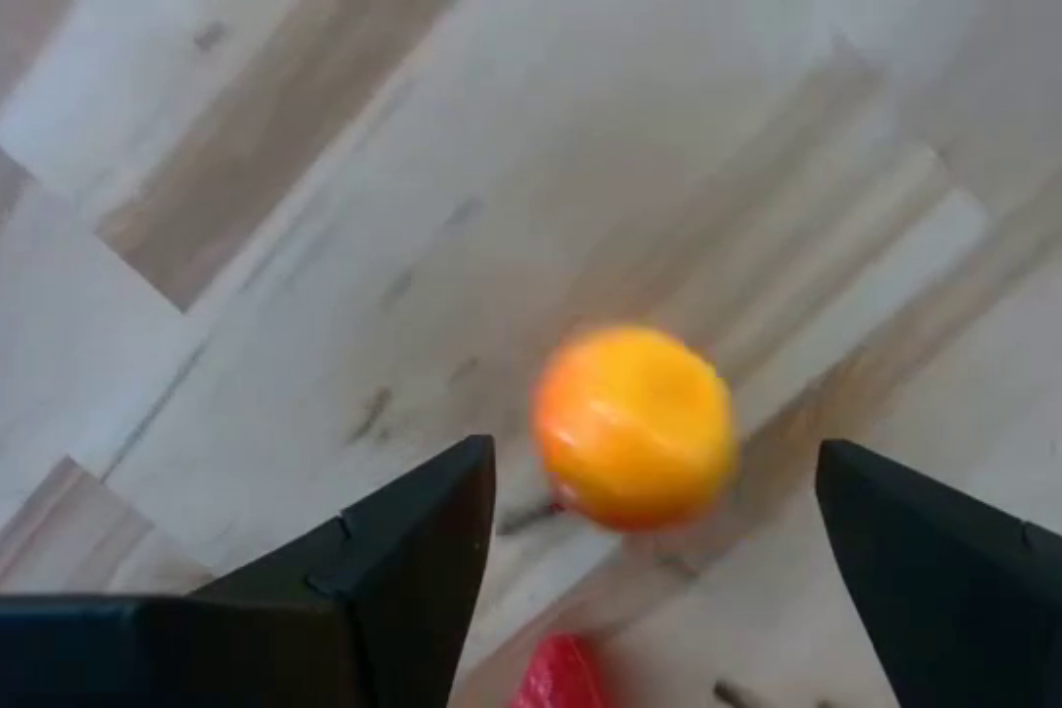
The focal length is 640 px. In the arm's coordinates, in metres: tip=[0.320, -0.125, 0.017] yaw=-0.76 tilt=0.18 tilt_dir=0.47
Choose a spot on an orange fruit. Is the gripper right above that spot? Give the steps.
Orange fruit: at (634, 427)
Going straight down, the gripper lands at: (653, 470)
Offset right in the image ≈ -0.005 m
Offset up in the image ≈ 0.012 m
Image right, in the arm's axes = (cos(yaw), sin(yaw)) = (cos(-0.76), sin(-0.76)) = (0.725, -0.689)
Image up, in the arm's axes = (-sin(yaw), cos(yaw)) = (0.689, 0.725)
Move = offset right · image right + offset up · image up = -0.005 · (0.725, -0.689) + 0.012 · (0.689, 0.725) = (0.005, 0.012) m
Goal = tip + move = (0.320, -0.125) + (0.005, 0.012) = (0.325, -0.113) m
Distance to move = √(0.005² + 0.012²) = 0.013 m
Lined up (within 0.02 m)? 0.013 < 0.02, so yes
